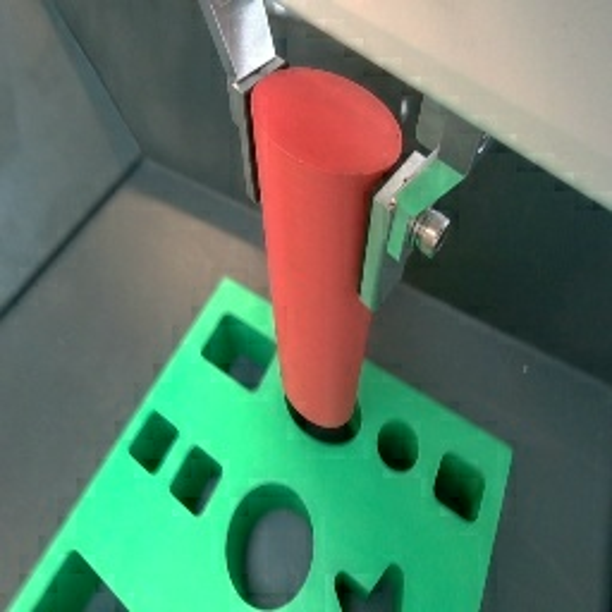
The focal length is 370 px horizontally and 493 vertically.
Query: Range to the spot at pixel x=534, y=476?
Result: Around 27.1 centimeters.
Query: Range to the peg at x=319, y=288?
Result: Around 14.6 centimeters.
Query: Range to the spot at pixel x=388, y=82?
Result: Around 25.3 centimeters.
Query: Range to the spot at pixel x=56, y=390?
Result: Around 33.7 centimeters.
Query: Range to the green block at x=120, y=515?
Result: Around 23.6 centimeters.
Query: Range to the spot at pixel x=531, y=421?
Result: Around 28.9 centimeters.
